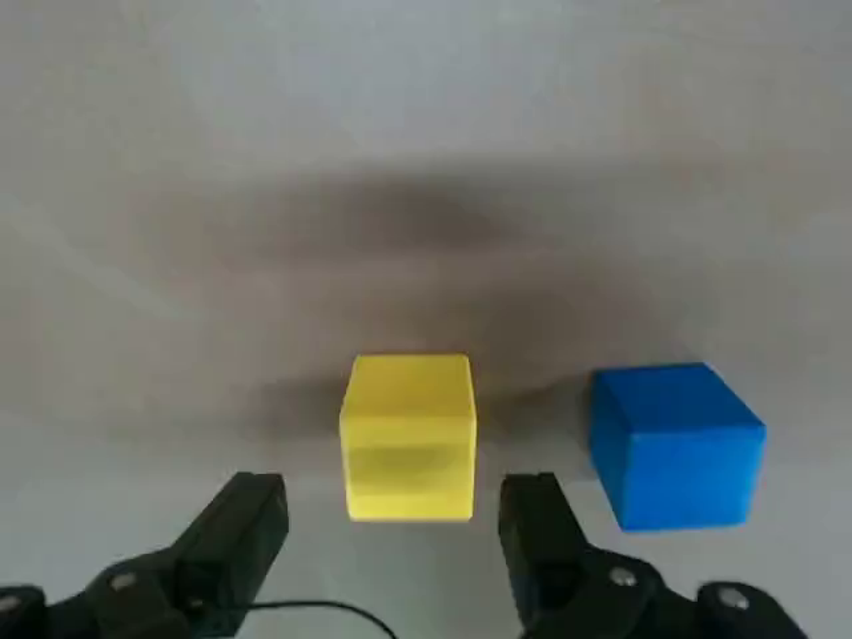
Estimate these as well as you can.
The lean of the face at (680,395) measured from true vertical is 0°.
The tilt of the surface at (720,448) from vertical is 88°.
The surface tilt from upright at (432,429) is 86°.
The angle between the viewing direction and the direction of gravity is 24°.
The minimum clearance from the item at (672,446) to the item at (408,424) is 5.5 cm.
